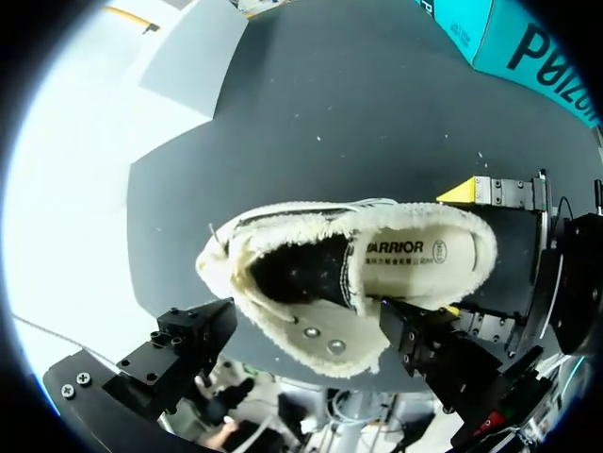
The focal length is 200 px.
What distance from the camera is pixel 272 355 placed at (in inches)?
8.55

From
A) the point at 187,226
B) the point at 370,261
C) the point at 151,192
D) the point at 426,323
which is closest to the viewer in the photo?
the point at 426,323

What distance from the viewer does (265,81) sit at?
20.9 centimetres

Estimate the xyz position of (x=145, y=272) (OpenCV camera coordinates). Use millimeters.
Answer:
(-371, 92, 339)

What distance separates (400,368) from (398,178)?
197mm

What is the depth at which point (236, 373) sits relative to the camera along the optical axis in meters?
1.233

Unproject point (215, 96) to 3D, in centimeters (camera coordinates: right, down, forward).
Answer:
(-14.4, -21.1, 23.4)

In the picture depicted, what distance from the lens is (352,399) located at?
70.4 cm

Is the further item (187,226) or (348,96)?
(187,226)

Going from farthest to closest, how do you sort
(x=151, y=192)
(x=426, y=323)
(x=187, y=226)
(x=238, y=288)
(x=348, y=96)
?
(x=151, y=192) > (x=187, y=226) > (x=348, y=96) > (x=238, y=288) > (x=426, y=323)

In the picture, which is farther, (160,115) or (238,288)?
(160,115)

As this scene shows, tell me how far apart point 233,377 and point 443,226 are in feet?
5.857

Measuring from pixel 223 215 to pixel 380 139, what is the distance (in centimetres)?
19.8

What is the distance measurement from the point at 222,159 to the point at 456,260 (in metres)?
0.278

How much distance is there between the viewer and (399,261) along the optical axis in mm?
140

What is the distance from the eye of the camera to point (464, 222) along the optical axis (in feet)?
0.355

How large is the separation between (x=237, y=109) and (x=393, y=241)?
252 mm

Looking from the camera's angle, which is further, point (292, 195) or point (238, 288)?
point (292, 195)

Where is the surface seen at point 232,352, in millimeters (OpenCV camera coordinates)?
(-112, 180, 244)

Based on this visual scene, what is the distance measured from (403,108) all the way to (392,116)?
0.017 metres

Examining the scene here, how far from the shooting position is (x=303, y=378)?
0.203 metres

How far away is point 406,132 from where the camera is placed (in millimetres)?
157

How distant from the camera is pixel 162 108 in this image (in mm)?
177
